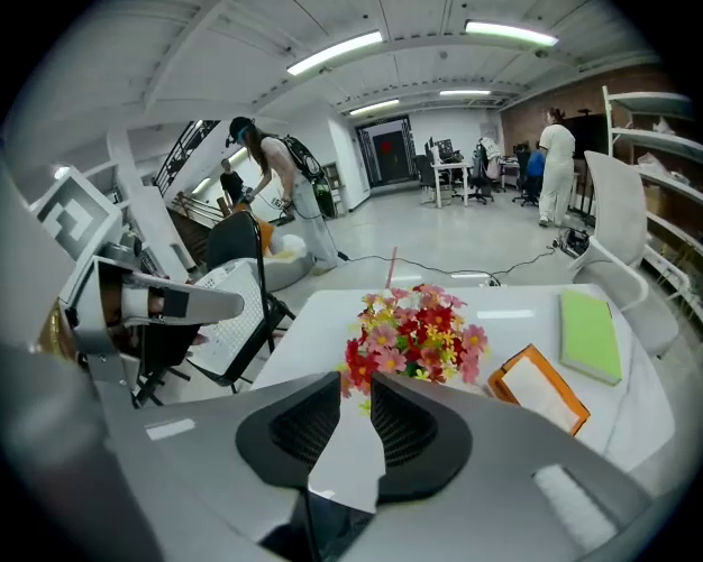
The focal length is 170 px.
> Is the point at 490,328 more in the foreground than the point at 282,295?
Yes.
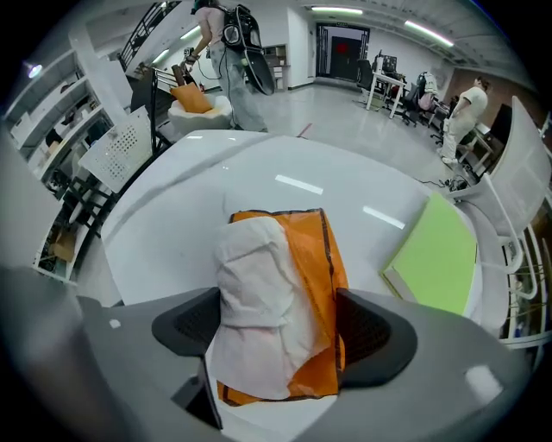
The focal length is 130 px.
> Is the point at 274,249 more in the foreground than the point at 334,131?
Yes.
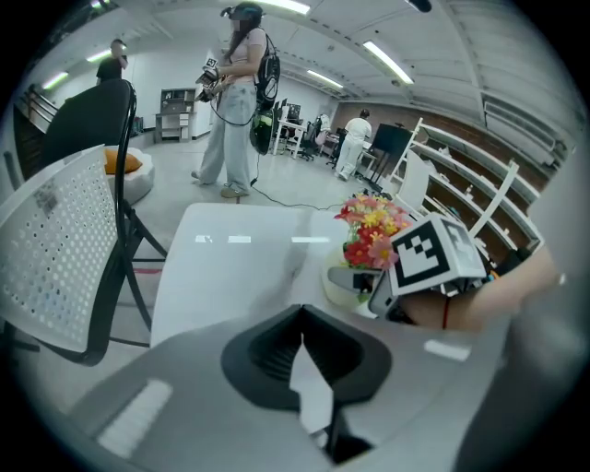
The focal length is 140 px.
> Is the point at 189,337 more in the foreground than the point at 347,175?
Yes.
